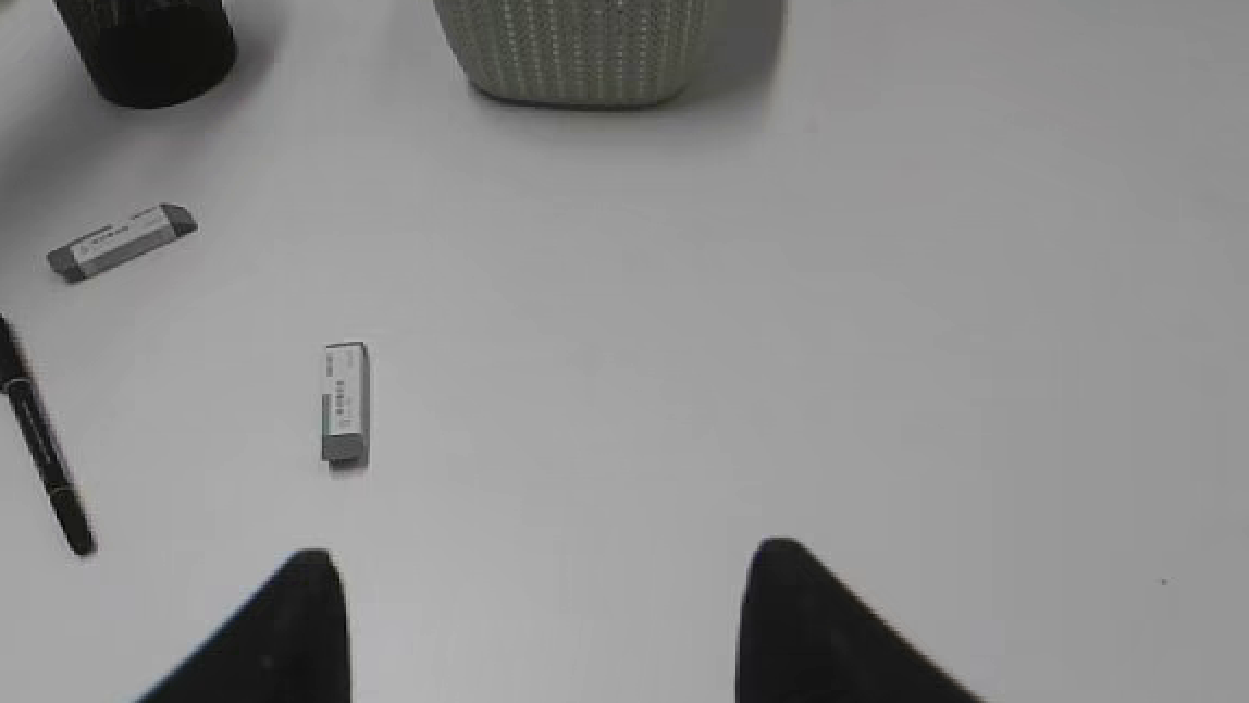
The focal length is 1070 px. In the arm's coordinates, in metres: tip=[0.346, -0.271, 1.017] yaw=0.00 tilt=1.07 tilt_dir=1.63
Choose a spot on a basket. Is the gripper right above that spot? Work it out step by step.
Basket: at (619, 42)
Spot straight below the gripper: below the image
Error right in the image ≈ 0.022 m
Error up in the image ≈ 0.370 m
Image right, in the arm's axes = (cos(yaw), sin(yaw)) = (cos(0.00), sin(0.00)) = (1.000, 0.000)
Image up, in the arm's axes = (-sin(yaw), cos(yaw)) = (0.000, 1.000)
Move = error right × image right + error up × image up = 0.022 × (1.000, 0.000) + 0.370 × (0.000, 1.000) = (0.022, 0.370) m
New position = tip + move = (0.346, -0.271) + (0.022, 0.370) = (0.368, 0.099) m
Distance to move = √(0.022² + 0.370²) = 0.371 m
Lined up (within 0.02 m)? 0.371 ≥ 0.02, so no
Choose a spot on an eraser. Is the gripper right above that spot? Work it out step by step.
Eraser: at (153, 227)
Spot straight below the gripper: below the image
Error right in the image ≈ -0.193 m
Error up in the image ≈ 0.305 m
Image right, in the arm's axes = (cos(yaw), sin(yaw)) = (cos(0.00), sin(0.00)) = (1.000, 0.000)
Image up, in the arm's axes = (-sin(yaw), cos(yaw)) = (0.000, 1.000)
Move = error right × image right + error up × image up = -0.193 × (1.000, 0.000) + 0.305 × (0.000, 1.000) = (-0.193, 0.305) m
New position = tip + move = (0.346, -0.271) + (-0.193, 0.305) = (0.153, 0.034) m
Distance to move = √((-0.193)² + 0.305²) = 0.361 m
Lined up (within 0.02 m)? 0.361 ≥ 0.02, so no
